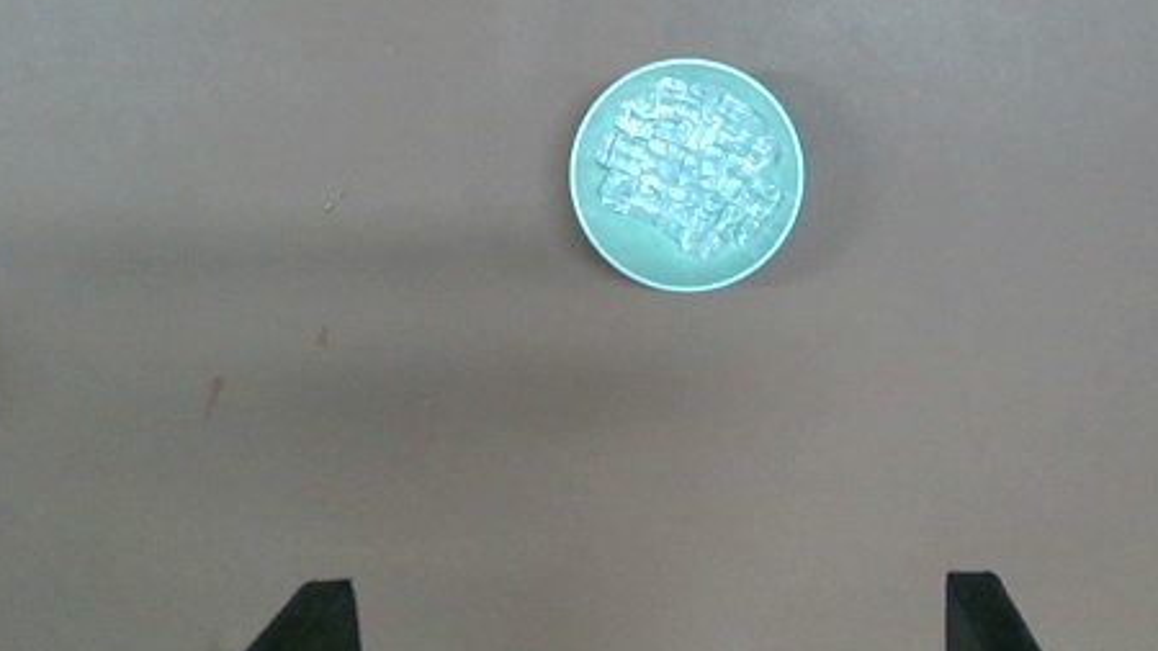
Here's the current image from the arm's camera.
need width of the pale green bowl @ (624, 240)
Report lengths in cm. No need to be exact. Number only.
14

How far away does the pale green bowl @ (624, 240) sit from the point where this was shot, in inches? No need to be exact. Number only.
24

